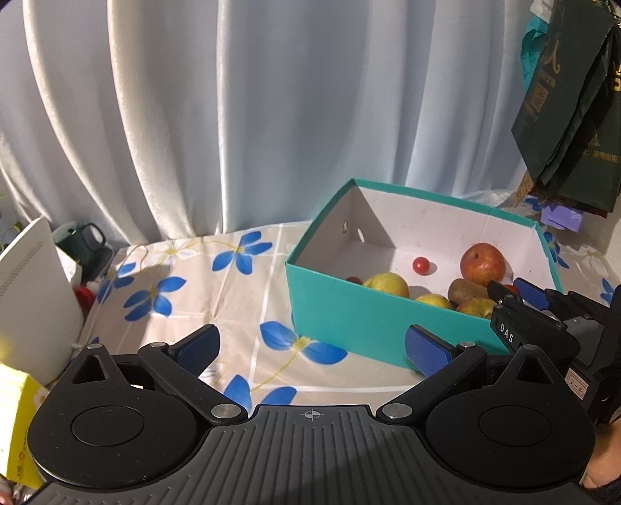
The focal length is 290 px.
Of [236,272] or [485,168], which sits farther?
[485,168]

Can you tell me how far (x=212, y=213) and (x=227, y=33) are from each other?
297 mm

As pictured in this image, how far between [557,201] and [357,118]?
383 millimetres

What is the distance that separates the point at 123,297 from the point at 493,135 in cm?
74.1

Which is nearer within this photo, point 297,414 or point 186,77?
point 297,414

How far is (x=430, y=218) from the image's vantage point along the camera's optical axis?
393 mm

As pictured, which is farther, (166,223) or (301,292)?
(166,223)

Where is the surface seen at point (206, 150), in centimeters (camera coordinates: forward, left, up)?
(40.1, 15.9, 16.1)

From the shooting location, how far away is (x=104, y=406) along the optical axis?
0.052 metres

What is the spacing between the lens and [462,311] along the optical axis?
28.1 centimetres

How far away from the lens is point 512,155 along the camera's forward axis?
1.656 feet

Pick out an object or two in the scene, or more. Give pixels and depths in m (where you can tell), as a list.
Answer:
- small cherry tomato (420, 265): 0.389 m
- white appliance (31, 299)
- red apple (482, 264): 0.339 m
- teal box (373, 326): 0.267 m
- green mug (80, 233): 0.407 m
- yellow carton (19, 420)

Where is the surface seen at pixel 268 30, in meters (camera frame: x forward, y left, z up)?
(0.301, 0.057, 0.303)

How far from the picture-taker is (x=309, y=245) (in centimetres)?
31.6

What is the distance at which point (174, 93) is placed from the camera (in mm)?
329

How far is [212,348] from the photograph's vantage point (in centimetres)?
12.8

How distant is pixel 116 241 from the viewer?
1.578ft

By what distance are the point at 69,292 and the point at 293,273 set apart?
36.7 centimetres
